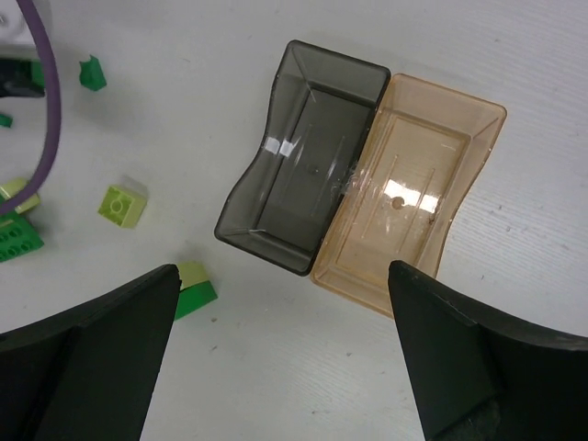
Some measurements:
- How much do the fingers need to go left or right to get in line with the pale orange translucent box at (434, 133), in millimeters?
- right: 123mm
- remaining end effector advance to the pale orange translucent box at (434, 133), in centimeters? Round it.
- about 17cm
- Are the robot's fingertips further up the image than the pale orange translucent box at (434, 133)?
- no
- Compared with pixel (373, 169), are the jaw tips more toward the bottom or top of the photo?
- bottom
